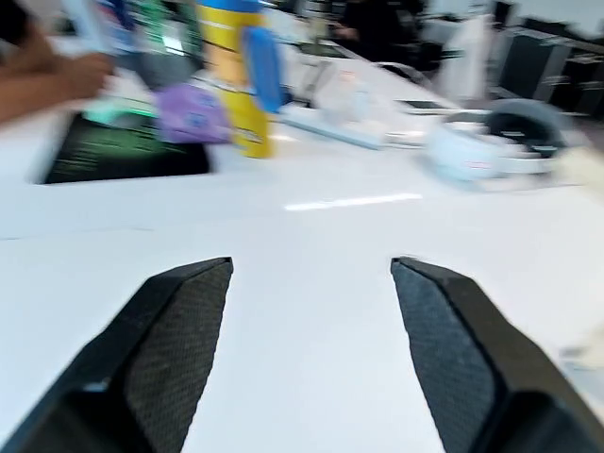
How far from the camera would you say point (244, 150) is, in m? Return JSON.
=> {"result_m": 0.503}
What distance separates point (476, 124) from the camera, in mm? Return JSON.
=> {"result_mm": 581}
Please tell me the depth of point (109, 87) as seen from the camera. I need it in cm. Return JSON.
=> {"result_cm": 60.7}
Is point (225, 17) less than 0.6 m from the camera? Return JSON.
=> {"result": true}
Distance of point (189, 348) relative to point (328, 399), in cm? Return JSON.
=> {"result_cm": 17.9}
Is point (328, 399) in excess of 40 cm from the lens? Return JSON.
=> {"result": false}
